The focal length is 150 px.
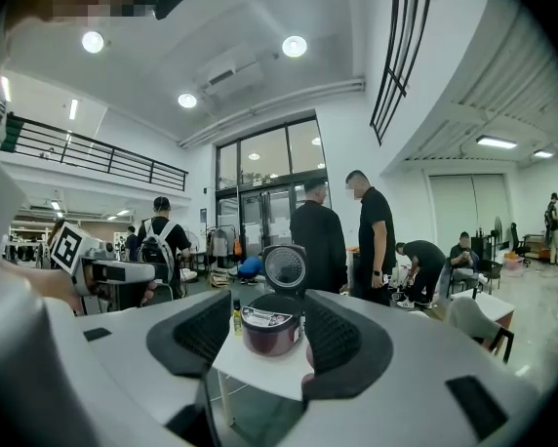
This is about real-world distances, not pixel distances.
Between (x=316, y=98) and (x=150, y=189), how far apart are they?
5.273 metres

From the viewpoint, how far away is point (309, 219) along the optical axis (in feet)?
3.918

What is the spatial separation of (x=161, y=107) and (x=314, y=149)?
4589 millimetres

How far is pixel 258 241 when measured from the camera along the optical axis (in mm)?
4055

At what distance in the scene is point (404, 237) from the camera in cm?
263.4

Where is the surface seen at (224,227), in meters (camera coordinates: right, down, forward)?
(-1.595, 0.137, 4.173)

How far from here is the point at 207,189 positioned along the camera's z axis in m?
4.304

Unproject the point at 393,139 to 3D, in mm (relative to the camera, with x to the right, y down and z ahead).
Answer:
(1910, -1357, 1889)

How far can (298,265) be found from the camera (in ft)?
2.590

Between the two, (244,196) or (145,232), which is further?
(244,196)

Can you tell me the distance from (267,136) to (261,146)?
1.300 ft

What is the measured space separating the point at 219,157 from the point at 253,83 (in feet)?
8.716

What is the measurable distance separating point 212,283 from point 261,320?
3387mm

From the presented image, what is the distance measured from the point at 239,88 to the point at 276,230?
13.250 ft

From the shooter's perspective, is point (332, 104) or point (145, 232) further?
point (332, 104)

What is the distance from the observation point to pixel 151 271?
0.544 ft

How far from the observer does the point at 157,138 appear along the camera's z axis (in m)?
3.394

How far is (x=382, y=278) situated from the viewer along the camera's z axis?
1015 mm

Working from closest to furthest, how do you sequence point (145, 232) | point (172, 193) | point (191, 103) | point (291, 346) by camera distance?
point (291, 346) < point (145, 232) < point (191, 103) < point (172, 193)

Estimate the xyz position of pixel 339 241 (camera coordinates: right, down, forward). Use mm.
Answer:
(479, 143, 1120)

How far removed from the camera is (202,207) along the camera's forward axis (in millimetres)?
4343

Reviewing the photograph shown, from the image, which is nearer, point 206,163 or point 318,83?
point 318,83

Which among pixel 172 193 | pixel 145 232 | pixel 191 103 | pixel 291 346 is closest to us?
pixel 291 346
